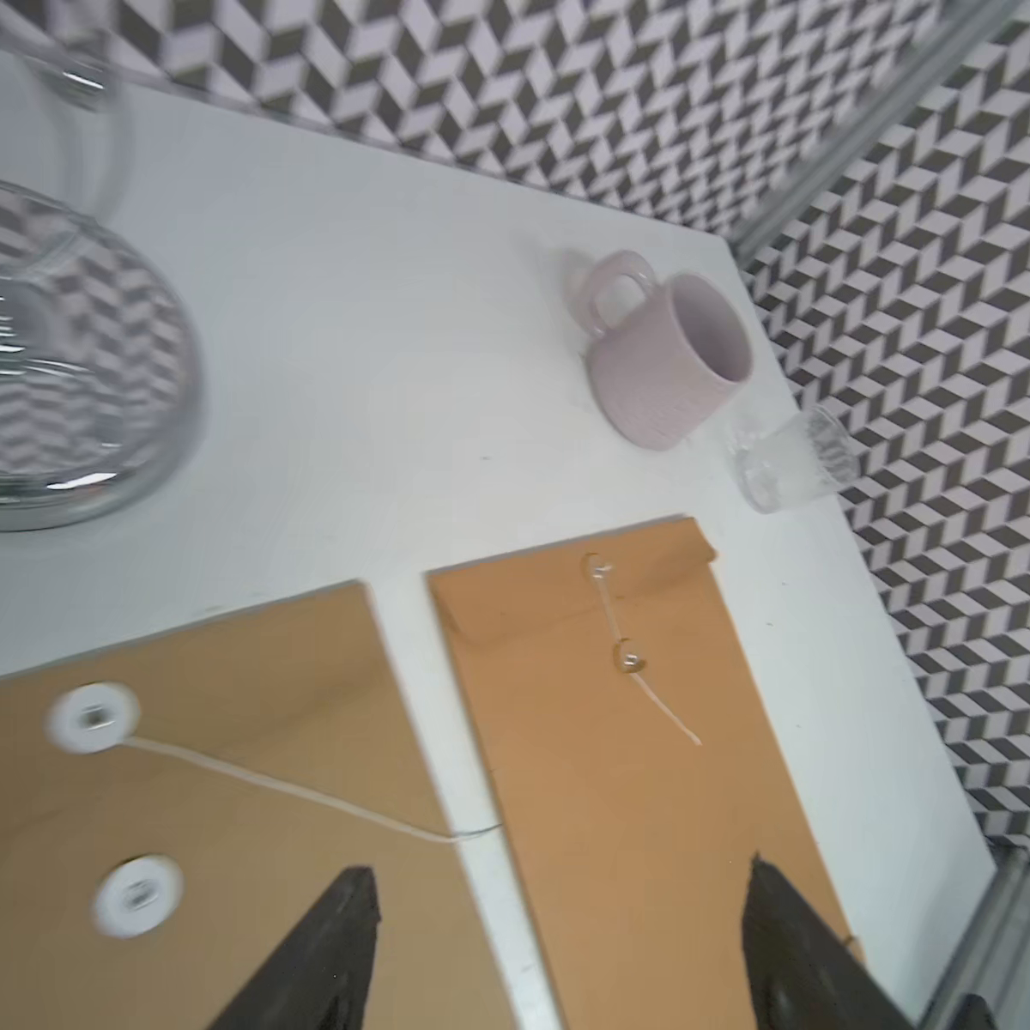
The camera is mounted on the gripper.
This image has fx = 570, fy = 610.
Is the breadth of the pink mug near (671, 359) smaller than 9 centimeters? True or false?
False.
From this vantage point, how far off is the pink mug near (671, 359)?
About 39.6 centimeters.
